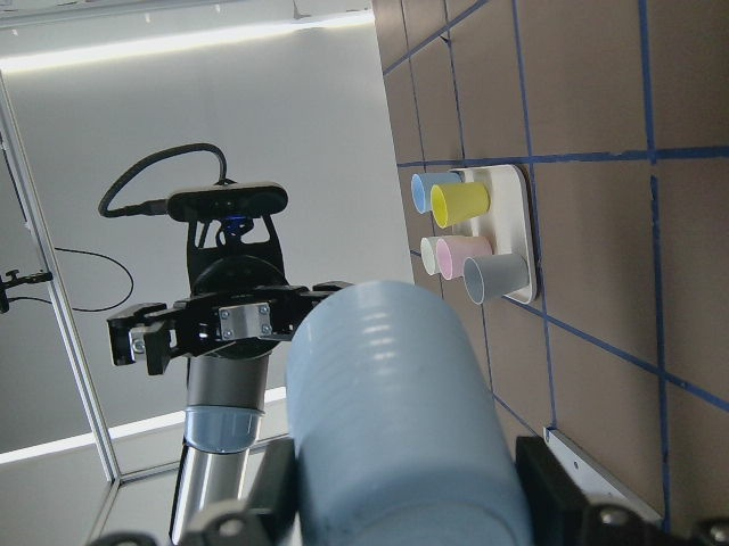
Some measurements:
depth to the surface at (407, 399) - 5 inches.
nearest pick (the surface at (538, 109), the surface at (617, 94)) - The surface at (617, 94).
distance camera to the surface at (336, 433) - 5 inches.
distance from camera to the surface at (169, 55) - 68 inches.
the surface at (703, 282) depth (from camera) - 19 inches.
